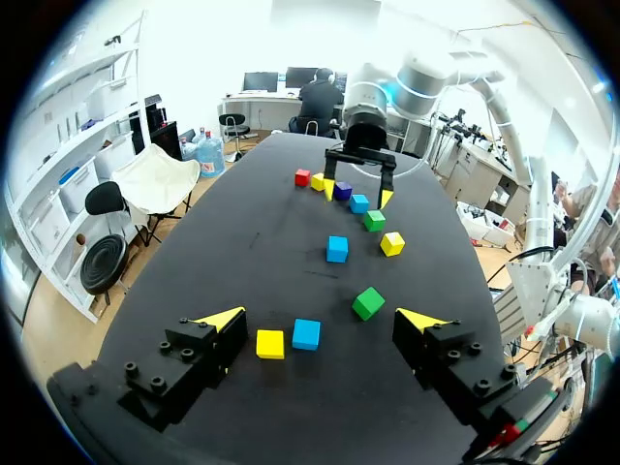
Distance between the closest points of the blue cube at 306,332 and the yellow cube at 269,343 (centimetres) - 1 cm
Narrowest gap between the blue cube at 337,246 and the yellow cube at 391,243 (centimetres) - 7 cm
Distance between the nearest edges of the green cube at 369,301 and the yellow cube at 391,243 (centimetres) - 10 cm
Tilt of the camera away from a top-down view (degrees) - 46 degrees
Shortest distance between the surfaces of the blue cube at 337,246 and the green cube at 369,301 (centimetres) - 7 cm
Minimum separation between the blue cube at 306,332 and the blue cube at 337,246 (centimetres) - 12 cm
